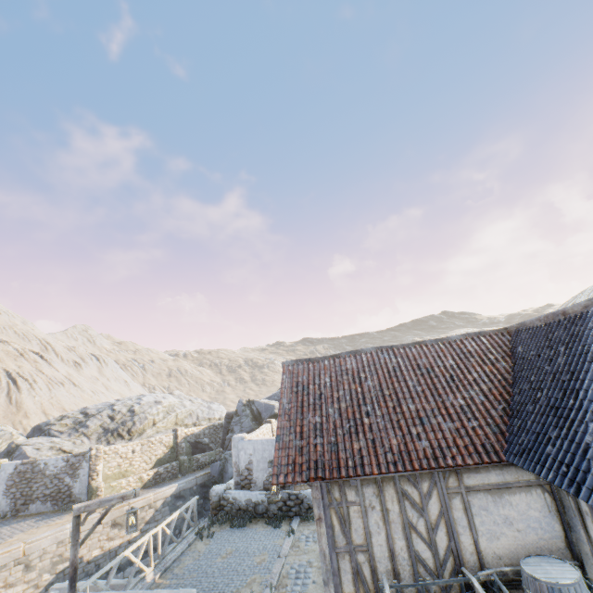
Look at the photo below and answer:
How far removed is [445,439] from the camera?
7195 mm

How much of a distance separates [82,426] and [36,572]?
50.4ft

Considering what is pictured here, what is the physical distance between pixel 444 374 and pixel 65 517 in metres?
21.1

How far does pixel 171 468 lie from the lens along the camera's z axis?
21875mm

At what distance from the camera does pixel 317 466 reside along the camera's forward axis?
23.9ft

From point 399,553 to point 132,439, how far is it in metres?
25.7

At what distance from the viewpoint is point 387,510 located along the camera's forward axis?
6.79 m

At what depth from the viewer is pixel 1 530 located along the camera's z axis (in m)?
15.7

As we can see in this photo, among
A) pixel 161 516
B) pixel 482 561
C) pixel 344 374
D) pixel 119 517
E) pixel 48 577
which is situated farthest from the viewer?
pixel 161 516

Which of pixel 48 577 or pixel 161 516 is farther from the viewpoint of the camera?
pixel 161 516

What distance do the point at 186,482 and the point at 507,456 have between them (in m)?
20.2

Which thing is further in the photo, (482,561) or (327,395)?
(327,395)

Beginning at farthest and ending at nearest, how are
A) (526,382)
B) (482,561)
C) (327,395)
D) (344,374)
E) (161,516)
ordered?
1. (161,516)
2. (344,374)
3. (327,395)
4. (526,382)
5. (482,561)

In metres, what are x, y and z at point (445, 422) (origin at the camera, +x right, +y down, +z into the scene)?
(3.80, 3.23, 7.57)

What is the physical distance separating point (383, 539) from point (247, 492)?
27.6 feet

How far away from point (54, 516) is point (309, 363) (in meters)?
18.4

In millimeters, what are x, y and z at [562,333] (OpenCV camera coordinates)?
(6314, 867, 7027)

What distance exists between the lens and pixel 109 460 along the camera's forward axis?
1959cm

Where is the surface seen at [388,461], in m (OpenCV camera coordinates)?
(2.18, 3.90, 7.00)

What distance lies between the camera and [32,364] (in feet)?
184

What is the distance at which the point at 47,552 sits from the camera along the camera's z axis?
13.8 meters

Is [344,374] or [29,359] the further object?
[29,359]

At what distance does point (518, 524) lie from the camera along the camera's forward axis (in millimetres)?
6312
